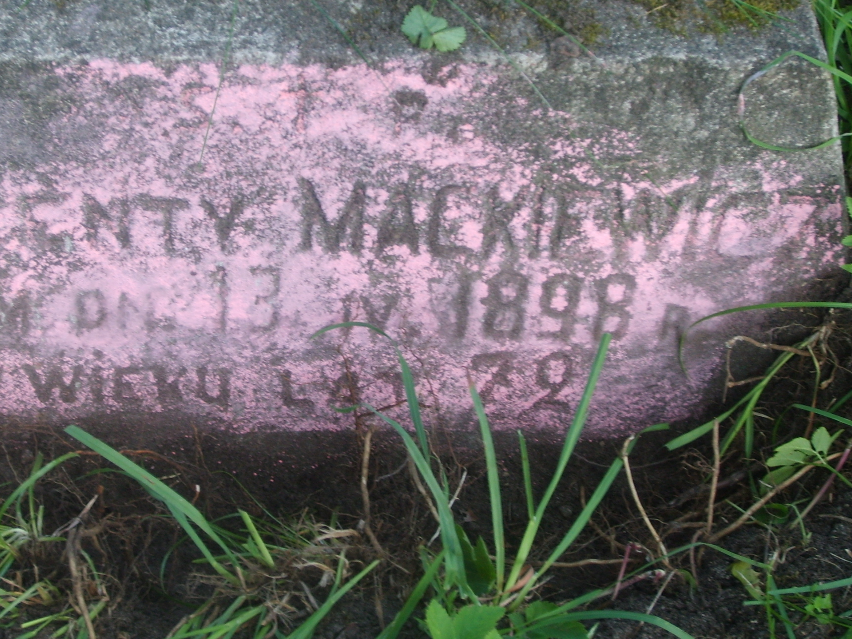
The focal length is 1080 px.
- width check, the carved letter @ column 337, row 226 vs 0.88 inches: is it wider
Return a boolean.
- True
